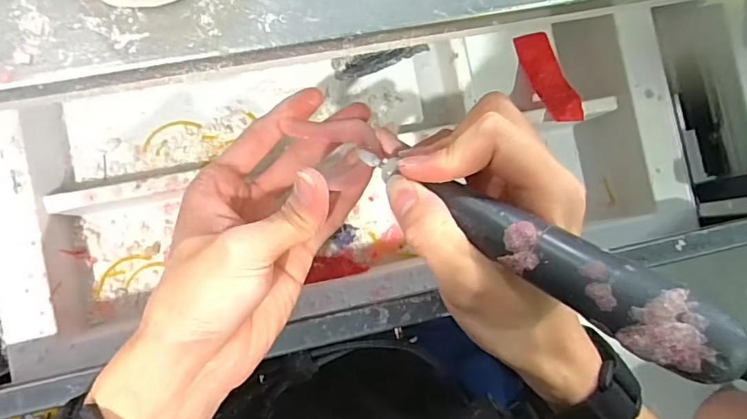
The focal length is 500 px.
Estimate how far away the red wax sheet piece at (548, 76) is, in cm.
36.6
